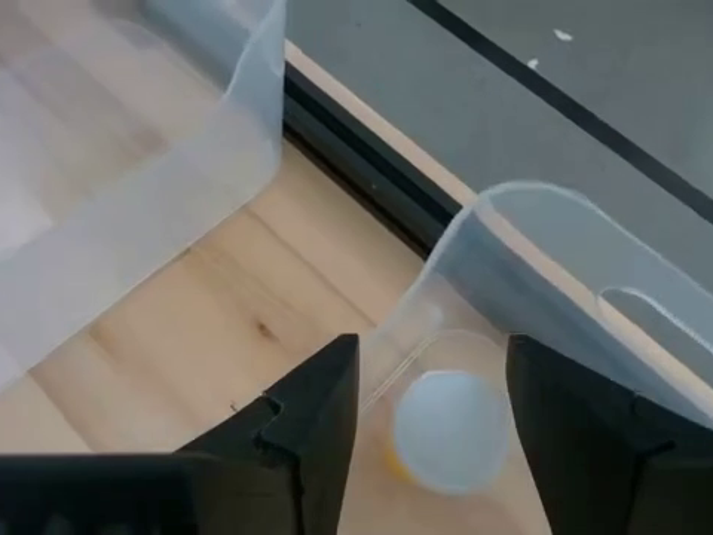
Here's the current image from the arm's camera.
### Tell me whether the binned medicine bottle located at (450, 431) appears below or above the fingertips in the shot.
below

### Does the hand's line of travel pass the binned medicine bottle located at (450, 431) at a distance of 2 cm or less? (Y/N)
N

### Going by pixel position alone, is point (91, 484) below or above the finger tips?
below

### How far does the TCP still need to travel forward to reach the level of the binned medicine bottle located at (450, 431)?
about 2.4 cm

